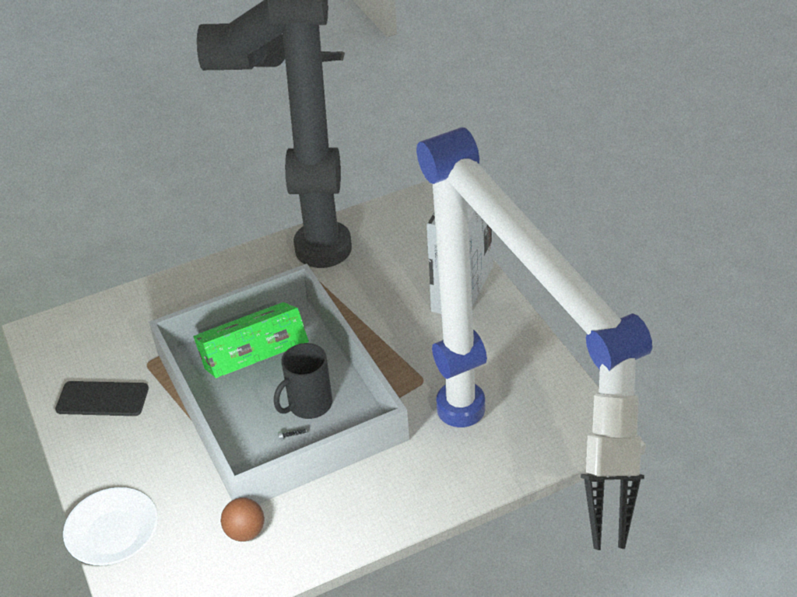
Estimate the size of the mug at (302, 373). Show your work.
Real size ≈ 12.4 cm
Edges: (302, 343), (302, 417)
Apparent size = 417 - 343 = 74 px
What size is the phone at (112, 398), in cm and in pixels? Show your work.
Real size ≈ 15.0 cm
Edges: (59, 397), (145, 399)
Apparent size = sqrt((145 - 59)^2 + (399 - 397)^2) = 86 px
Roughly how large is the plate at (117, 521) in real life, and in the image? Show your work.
Real size ≈ 14.2 cm
Edges: (67, 547), (153, 504)
Apparent size = sqrt((153 - 67)^2 + (547 - 504)^2) = 96 px
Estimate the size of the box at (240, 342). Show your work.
Real size ≈ 18.0 cm
Edges: (201, 358), (301, 320)
Apparent size = sqrt((301 - 201)^2 + (358 - 320)^2) = 107 px
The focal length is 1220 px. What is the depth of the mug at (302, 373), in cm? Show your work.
Distance from the camera = focal length * real size / apparent size = 1220 * 12.4 / 74 = 204.4 cm
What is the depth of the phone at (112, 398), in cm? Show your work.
Distance from the camera = focal length * real size / apparent size = 1220 * 15.0 / 86 = 212.8 cm
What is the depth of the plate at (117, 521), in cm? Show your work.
Distance from the camera = focal length * real size / apparent size = 1220 * 14.2 / 96 = 180.5 cm
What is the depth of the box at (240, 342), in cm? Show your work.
Distance from the camera = focal length * real size / apparent size = 1220 * 18.0 / 107 = 205.2 cm
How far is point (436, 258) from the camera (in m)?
2.101
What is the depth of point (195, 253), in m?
3.366
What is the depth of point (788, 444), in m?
2.773
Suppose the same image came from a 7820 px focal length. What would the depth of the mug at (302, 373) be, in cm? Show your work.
Distance from the camera = focal length * real size / apparent size = 7820 * 12.4 / 74 = 1310.4 cm
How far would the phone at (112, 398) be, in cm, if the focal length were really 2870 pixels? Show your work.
Distance from the camera = focal length * real size / apparent size = 2870 * 15.0 / 86 = 500.6 cm
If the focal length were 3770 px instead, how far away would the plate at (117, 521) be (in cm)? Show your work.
Distance from the camera = focal length * real size / apparent size = 3770 * 14.2 / 96 = 557.6 cm
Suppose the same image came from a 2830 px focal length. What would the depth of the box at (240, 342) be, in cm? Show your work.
Distance from the camera = focal length * real size / apparent size = 2830 * 18.0 / 107 = 476.1 cm
